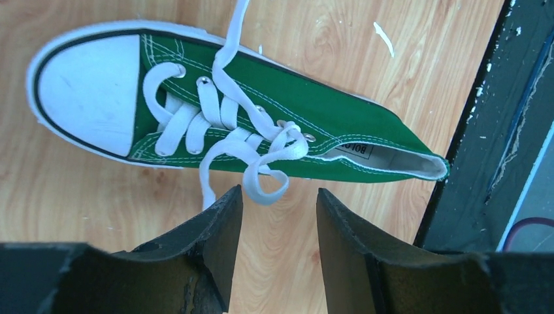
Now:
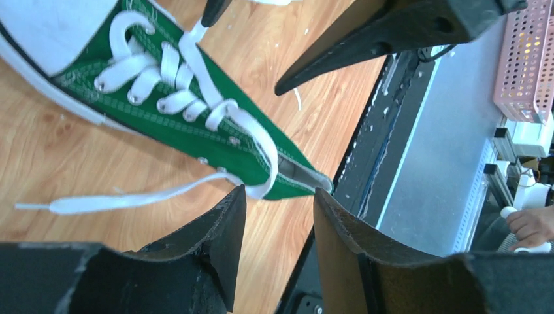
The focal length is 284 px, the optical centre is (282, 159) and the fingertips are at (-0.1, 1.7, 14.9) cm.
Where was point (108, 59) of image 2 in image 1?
[156, 128]
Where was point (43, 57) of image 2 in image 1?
[112, 148]
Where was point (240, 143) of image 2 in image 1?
[308, 159]
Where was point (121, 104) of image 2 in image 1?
[186, 159]
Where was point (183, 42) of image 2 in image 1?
[216, 70]
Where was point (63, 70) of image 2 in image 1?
[130, 152]
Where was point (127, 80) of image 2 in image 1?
[180, 139]
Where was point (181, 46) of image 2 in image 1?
[215, 79]
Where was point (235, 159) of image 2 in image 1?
[315, 171]
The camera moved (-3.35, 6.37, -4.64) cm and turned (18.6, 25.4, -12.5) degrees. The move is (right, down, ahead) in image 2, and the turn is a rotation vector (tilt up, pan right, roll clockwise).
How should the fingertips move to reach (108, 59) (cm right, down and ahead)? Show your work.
Same point in image 1: (156, 128)
Lens distortion: small
With the camera's turn undone = (156, 128) rotated by (-18.6, -25.4, 12.5) degrees = (-44, 173)
Parallax in x = -44 - 108 = -152 px
Pixels from centre = -44 - 282 = -326 px
Depth = (focal length * move right - pixels from centre * move ahead) / parallax = (284 * (-3.35) - (-326) * (-4.64)) / (-152) = (-951.4 - 1512.64) / (-152) = -2464.04 / (-152) = 16.2 cm
Right of the camera ~ -10.1 cm
Down from the camera ~ -5.8 cm
Offset = (right, down, depth) - fingertips = (-10.1, -5.8, 16.2) - (-0.1, 1.7, 14.9) = (-10.0, -7.5, 1.3) cm
Between the fingers? no
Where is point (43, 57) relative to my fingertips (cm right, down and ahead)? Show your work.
Same point in image 1: (112, 148)
Lens distortion: small
With the camera's turn undone = (112, 148) rotated by (-18.6, -25.4, 12.5) degrees = (-152, 185)
Parallax in x = -152 - 43 = -195 px
Pixels from centre = -152 - 282 = -434 px
Depth = (focal length * move right - pixels from centre * move ahead) / parallax = (284 * (-3.35) - (-434) * (-4.64)) / (-195) = (-951.4 - 2013.76) / (-195) = -2965.16 / (-195) = 15.2 cm
Right of the camera ~ -13.0 cm
Down from the camera ~ -5.5 cm
Offset = (right, down, depth) - fingertips = (-13.0, -5.5, 15.2) - (-0.1, 1.7, 14.9) = (-12.9, -7.2, 0.3) cm
Between the fingers? no
